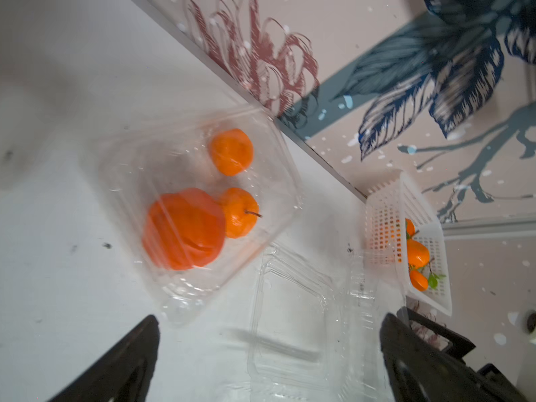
> Should the container at (150, 162) be slid right or left to be centred horizontally, assuming the camera doesn't move?
right
> For the white perforated basket at (396, 201) to reach the container at (150, 162), which depth direction relative to the camera is needed: farther or closer?
closer
> The white perforated basket at (396, 201) is fixed in place. Closer to the camera or farther from it: which way does the orange at (230, 145) have to go to reach it?
farther
> In relation to the orange at (230, 145), is the white perforated basket at (396, 201) right or left in the image?
right
> Estimate the width of the orange at (230, 145): is it above 4 cm? Return a boolean.
True
